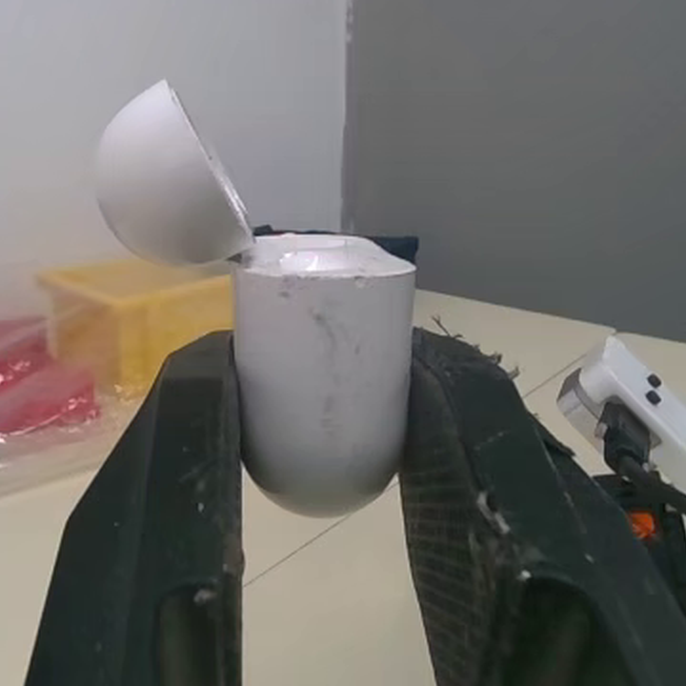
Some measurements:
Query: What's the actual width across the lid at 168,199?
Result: around 0.6 inches
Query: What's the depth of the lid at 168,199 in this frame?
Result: around 3.2 inches
